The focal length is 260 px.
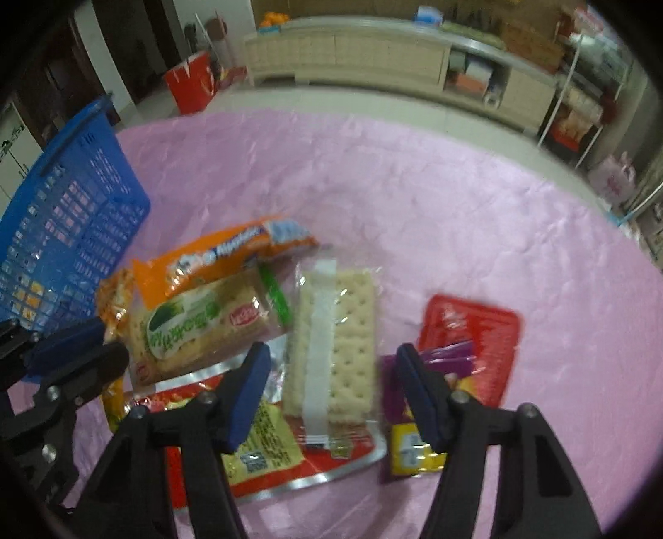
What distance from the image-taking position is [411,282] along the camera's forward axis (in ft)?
0.49

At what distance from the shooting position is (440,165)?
0.19 meters

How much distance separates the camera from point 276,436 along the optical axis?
0.364ft

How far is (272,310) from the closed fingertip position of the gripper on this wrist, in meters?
0.04

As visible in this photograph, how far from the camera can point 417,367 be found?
98mm

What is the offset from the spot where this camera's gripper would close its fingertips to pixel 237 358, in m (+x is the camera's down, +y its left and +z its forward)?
(0.006, 0.055, 0.002)

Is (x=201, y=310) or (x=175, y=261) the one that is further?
(x=201, y=310)

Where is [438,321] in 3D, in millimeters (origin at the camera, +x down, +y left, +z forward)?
(22, -59, 133)

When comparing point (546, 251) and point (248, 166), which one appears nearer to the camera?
point (546, 251)

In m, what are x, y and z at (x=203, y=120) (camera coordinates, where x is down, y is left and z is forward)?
(-0.222, 0.178, 0.264)

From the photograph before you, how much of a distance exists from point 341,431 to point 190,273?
0.343 feet

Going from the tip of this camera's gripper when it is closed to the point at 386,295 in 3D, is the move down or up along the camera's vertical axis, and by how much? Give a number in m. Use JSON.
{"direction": "up", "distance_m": 0.028}

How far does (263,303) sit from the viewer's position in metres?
0.14

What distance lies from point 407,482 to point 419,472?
0.01 meters

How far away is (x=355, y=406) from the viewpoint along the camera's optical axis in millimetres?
105

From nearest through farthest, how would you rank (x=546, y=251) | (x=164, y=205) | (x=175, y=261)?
(x=175, y=261) → (x=546, y=251) → (x=164, y=205)

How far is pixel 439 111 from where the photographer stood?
94.1 centimetres

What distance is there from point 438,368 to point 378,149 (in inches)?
7.30

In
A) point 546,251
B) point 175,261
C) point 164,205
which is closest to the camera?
point 175,261

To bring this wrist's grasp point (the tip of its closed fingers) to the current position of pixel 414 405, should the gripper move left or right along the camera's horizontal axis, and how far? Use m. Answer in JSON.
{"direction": "right", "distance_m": 0.031}

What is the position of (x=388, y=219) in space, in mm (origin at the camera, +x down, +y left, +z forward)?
(-43, -39, 170)

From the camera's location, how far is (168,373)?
12.3cm

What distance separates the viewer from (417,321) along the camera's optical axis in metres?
0.14

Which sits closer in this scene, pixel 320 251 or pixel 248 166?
pixel 320 251

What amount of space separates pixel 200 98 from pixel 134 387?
1638 mm

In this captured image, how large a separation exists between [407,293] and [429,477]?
0.365 feet

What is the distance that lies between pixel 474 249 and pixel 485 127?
121.1 cm
